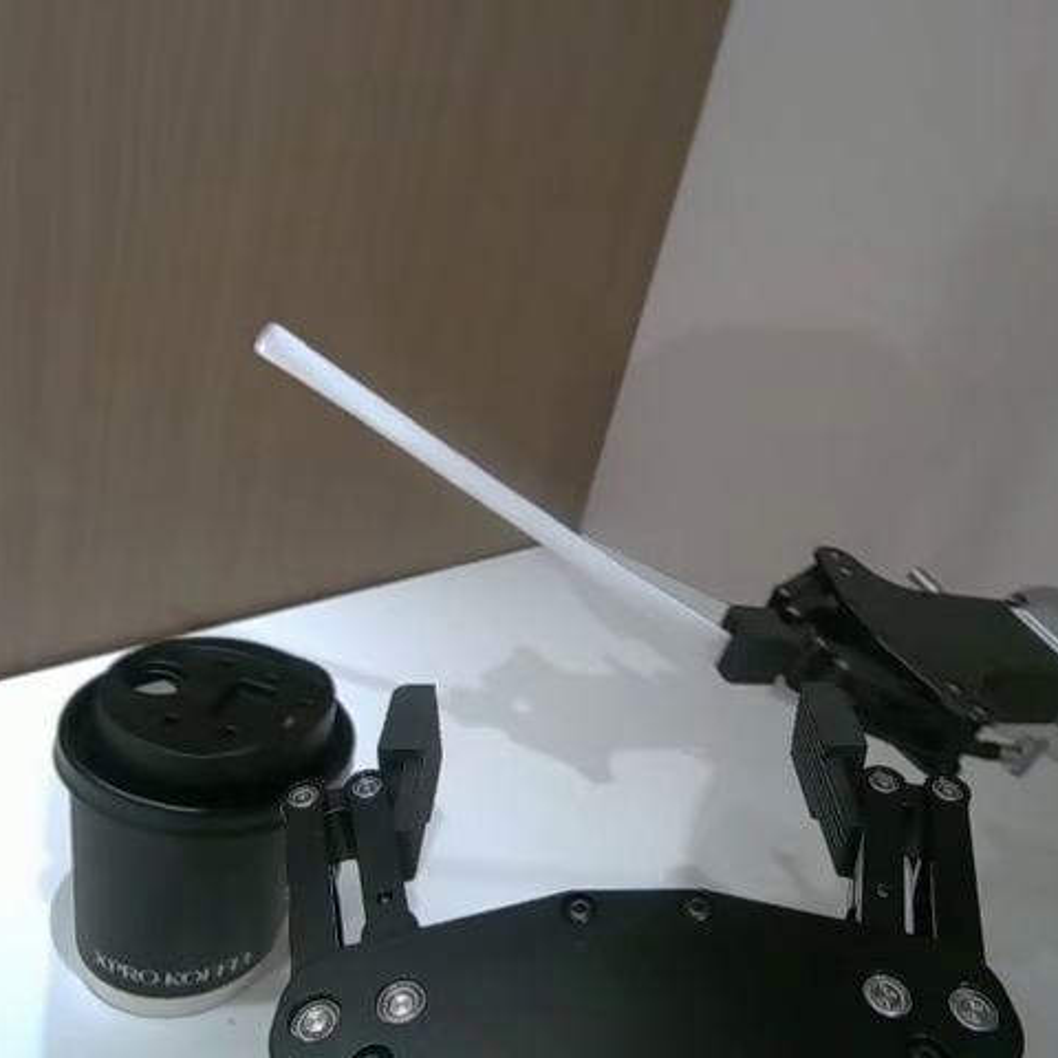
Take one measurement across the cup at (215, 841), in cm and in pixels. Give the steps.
Physical size ≈ 12.4 cm
Edges: (190, 640), (235, 990)
Size in the image = √((235 − 190)² + (990 − 640)²) = 353 px
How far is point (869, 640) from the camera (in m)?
0.31
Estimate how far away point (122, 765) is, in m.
0.25
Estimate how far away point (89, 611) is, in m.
0.46
